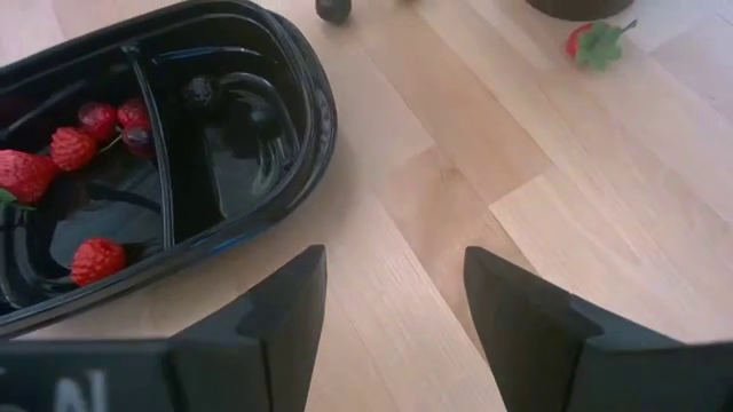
Q: in the gripper frame, how should the end effector translate to align with the divider seen at (162, 172)?
(A) left by 4.6 inches; up by 0.2 inches (B) right by 4.6 inches; up by 0.2 inches
A
What's the approach-axis offset to the divider seen at (162, 172) from the fingertips?
(A) 3.6 inches (B) 5.7 inches
A
